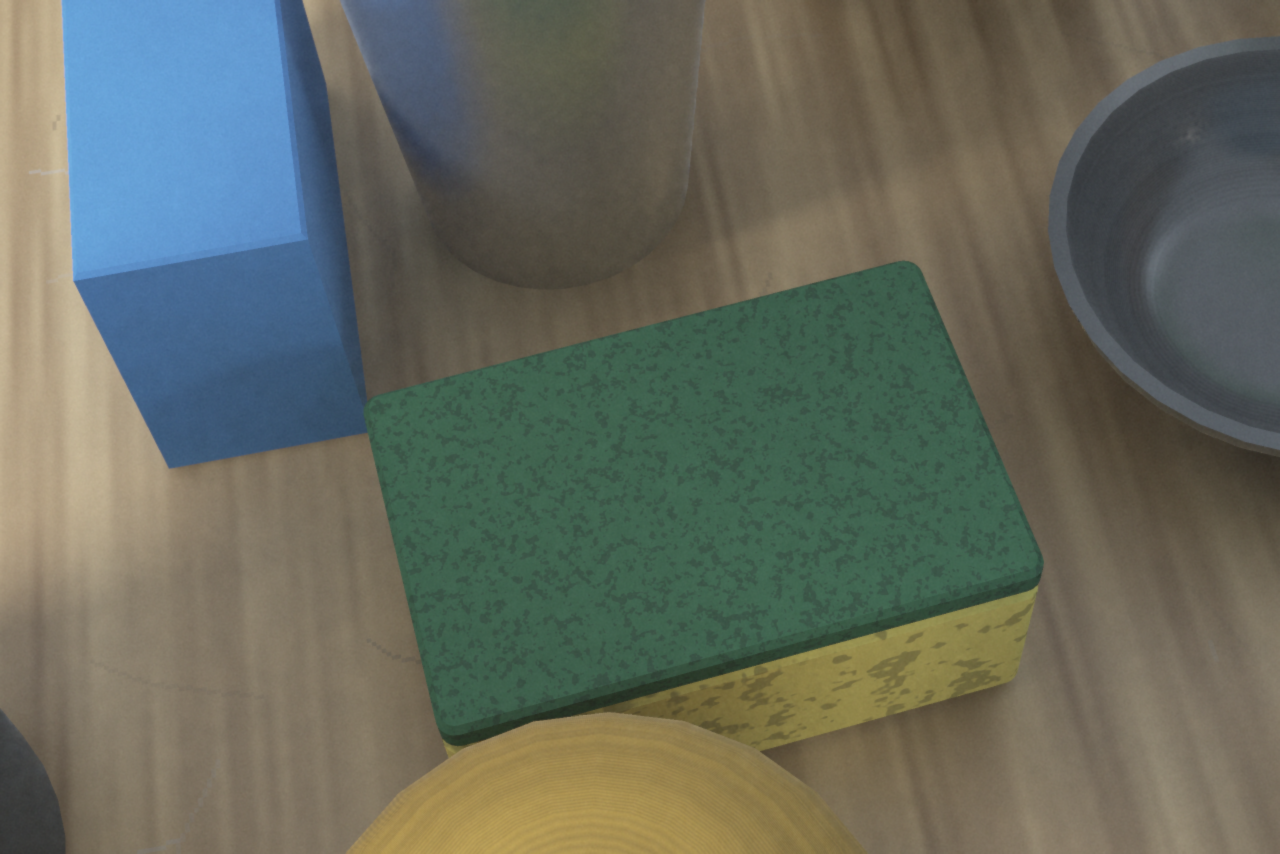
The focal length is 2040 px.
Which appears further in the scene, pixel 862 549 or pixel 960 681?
pixel 960 681

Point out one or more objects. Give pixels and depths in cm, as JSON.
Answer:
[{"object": "box", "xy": [212, 222], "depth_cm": 31.0}]

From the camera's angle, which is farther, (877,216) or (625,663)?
(877,216)

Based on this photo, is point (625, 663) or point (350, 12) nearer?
point (625, 663)

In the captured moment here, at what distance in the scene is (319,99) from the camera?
1.233 ft

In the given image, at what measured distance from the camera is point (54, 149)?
0.395 meters

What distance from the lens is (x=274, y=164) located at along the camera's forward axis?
1.034ft

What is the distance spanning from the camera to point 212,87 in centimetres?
32.4

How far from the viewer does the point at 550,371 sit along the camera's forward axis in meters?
0.315

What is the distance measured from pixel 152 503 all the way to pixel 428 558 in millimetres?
76

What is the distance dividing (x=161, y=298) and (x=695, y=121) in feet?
0.393

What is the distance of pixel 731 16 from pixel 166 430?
5.53 inches

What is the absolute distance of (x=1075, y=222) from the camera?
350mm

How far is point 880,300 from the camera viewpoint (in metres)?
0.318

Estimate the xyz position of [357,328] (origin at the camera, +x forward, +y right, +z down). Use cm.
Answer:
(36.7, -5.1, -1.8)

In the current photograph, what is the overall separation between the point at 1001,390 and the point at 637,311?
2.61 inches

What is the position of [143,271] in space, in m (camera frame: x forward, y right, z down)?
(0.308, -0.075, -0.023)

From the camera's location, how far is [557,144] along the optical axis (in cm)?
33.0
